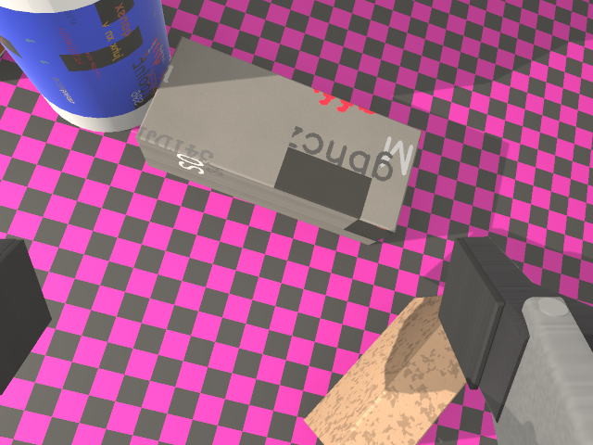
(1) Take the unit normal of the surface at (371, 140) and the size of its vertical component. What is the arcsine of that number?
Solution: 90°
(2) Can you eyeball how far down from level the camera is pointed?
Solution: 74°
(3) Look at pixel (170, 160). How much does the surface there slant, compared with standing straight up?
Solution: 0°
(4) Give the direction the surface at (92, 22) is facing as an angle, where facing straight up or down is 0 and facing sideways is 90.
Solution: 90°
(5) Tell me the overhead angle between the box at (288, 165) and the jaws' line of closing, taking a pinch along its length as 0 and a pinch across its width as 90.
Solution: 19°
